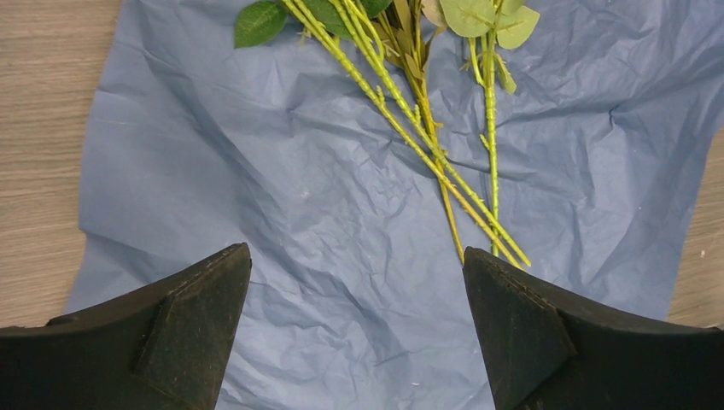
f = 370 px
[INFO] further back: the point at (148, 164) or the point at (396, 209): point at (396, 209)
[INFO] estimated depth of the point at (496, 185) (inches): 12.4
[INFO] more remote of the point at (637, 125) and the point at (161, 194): point at (637, 125)
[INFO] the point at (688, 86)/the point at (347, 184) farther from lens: point at (688, 86)
